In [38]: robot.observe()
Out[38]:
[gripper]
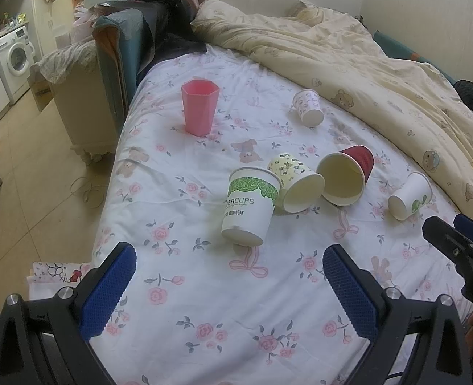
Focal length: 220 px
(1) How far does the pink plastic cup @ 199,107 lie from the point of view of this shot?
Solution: 36.4 cm
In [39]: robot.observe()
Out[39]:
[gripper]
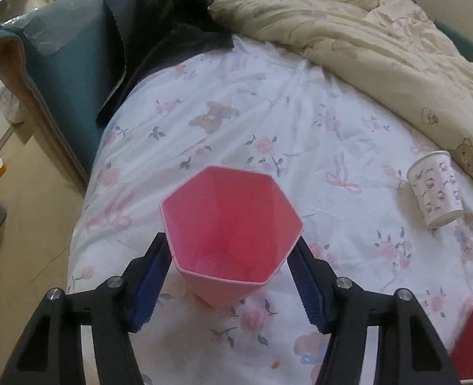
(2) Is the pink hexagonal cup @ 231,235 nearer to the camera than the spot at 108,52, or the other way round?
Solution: the pink hexagonal cup @ 231,235
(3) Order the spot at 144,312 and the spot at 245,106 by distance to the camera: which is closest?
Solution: the spot at 144,312
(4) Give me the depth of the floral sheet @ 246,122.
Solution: 26.7 cm
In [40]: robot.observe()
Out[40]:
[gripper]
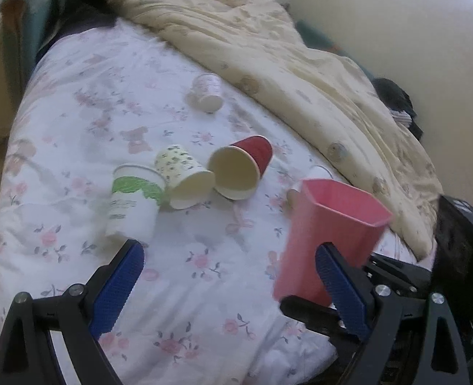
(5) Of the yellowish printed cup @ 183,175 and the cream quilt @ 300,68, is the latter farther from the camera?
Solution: yes
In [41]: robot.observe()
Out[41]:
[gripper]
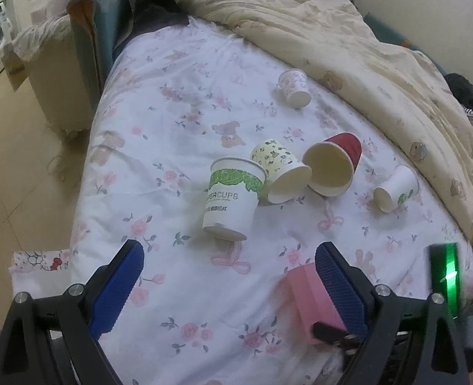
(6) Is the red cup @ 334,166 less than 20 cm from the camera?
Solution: no
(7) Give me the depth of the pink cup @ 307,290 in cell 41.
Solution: 22.1 cm
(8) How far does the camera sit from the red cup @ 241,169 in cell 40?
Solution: 32.9 cm
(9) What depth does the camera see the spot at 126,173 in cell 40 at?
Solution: 22.9 cm
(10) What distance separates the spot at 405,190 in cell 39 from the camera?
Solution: 21.9 cm
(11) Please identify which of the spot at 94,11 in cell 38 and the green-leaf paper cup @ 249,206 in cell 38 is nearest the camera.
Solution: the green-leaf paper cup @ 249,206 in cell 38
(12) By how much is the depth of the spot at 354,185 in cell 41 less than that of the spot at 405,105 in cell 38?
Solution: 14.0 cm
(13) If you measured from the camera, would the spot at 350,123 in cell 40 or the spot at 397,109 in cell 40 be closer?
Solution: the spot at 350,123 in cell 40
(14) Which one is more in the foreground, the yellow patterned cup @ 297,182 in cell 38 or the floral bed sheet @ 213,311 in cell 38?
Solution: the floral bed sheet
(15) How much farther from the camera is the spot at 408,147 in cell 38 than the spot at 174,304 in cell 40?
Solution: 19.3 cm
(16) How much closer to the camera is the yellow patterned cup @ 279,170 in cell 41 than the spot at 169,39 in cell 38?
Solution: 52.6 cm
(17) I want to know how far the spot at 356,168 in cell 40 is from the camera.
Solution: 50.7 cm
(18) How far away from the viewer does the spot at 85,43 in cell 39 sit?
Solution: 18.3 cm
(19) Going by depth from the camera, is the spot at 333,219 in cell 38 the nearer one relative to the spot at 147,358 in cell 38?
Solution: no
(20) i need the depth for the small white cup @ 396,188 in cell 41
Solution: 32.0 cm
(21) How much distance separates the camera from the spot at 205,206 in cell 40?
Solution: 33.7 cm
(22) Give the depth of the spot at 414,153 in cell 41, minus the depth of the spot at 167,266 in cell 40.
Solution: 15.3 cm
